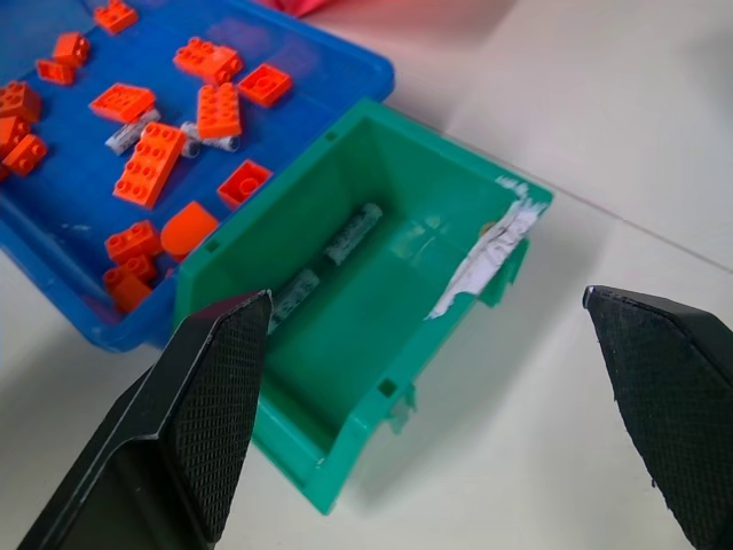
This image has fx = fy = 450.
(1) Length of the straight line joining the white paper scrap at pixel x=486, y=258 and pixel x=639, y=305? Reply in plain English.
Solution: Roughly 12.5cm.
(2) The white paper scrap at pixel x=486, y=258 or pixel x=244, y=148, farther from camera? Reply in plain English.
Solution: pixel x=244, y=148
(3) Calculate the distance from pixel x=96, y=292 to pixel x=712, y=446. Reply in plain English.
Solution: That's roughly 30.5cm.
